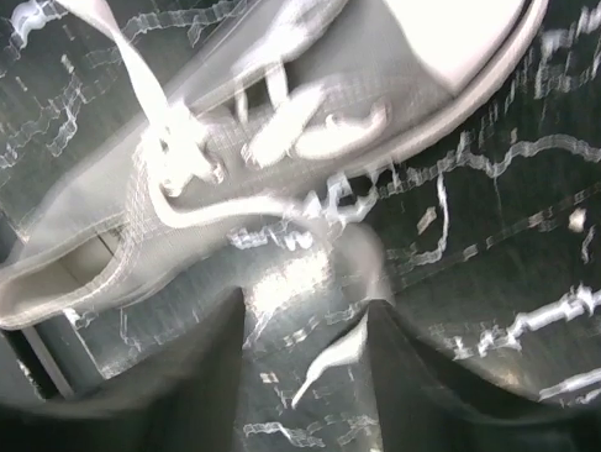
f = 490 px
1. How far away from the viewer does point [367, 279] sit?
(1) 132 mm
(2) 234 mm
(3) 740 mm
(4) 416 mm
(2)
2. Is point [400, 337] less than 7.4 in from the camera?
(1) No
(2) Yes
(2)
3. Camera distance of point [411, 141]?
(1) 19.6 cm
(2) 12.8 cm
(1)
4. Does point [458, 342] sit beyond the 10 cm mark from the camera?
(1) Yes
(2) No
(1)
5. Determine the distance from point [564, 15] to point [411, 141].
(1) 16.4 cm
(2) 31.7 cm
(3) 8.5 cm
(3)
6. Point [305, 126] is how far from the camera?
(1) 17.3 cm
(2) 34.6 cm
(1)
